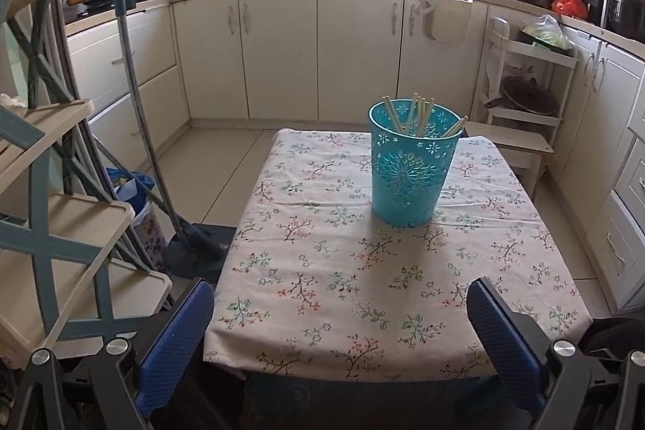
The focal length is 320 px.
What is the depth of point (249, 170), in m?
1.349
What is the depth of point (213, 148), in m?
1.493
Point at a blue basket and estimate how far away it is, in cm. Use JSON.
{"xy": [410, 167], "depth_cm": 39.7}
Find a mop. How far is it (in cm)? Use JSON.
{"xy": [197, 251], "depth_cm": 85.6}
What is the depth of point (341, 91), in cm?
144.4
